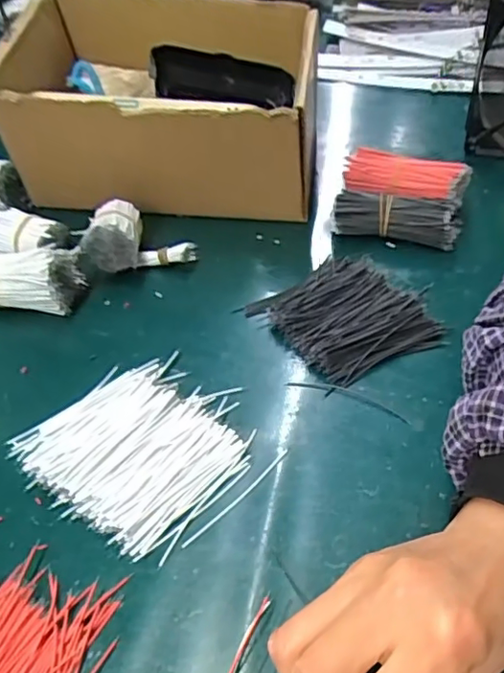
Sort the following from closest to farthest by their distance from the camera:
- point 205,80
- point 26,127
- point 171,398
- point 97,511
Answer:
point 97,511, point 171,398, point 26,127, point 205,80

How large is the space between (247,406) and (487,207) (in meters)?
0.334

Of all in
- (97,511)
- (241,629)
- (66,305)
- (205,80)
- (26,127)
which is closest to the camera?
(241,629)

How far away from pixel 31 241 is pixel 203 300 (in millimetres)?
118

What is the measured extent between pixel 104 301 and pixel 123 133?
111 millimetres

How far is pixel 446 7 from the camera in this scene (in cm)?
67.0

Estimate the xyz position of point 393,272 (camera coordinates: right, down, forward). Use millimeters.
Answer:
(103, -41, 425)

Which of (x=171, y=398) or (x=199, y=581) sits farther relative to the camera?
(x=171, y=398)

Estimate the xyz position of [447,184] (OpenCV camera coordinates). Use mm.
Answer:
(155, -111, 469)

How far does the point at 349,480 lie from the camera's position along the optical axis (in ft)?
1.000

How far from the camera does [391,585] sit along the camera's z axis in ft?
0.590

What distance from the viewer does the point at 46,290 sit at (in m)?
0.410

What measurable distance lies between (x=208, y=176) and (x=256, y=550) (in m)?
0.289

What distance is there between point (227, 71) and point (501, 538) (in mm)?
434

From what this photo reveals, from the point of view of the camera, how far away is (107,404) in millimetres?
355

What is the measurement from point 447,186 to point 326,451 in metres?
0.255

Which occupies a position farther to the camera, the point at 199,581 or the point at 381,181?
the point at 381,181

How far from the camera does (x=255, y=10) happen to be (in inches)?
21.46

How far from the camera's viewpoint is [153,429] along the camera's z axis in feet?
1.097

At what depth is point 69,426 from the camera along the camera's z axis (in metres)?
0.344

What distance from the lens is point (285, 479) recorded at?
30.9 centimetres

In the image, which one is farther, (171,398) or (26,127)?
(26,127)

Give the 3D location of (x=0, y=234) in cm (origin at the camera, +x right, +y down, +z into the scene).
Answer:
(-16.5, -5.8, 45.5)
